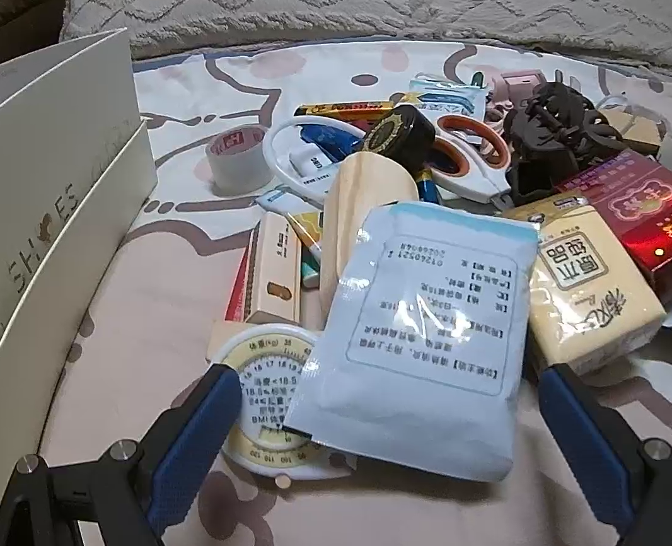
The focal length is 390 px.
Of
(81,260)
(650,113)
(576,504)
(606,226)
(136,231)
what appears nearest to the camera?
(576,504)

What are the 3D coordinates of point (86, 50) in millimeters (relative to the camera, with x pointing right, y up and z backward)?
(-138, 114, -149)

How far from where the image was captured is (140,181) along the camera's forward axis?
24.0 centimetres

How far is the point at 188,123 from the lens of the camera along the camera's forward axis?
0.32m

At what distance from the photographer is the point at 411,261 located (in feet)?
0.42

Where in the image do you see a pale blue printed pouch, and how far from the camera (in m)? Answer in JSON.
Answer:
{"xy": [422, 333], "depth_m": 0.114}

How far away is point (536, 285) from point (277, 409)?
99mm

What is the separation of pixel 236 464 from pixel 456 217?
123 millimetres

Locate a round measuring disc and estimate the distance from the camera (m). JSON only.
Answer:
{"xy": [263, 384], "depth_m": 0.122}

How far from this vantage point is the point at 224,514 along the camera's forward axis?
0.367 feet

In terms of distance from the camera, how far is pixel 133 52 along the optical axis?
0.49m

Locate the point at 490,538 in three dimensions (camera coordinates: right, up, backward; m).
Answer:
(0.047, -0.087, -0.097)

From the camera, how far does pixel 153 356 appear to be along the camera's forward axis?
0.16 meters

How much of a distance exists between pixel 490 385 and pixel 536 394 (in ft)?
0.14

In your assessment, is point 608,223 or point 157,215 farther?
point 157,215

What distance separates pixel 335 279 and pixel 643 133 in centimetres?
25.2

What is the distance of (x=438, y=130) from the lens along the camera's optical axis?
0.22 metres

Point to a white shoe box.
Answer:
(12,220)

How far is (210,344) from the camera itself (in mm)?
144

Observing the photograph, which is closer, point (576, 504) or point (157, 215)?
point (576, 504)

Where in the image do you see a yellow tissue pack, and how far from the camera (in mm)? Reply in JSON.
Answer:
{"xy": [586, 288], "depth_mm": 118}
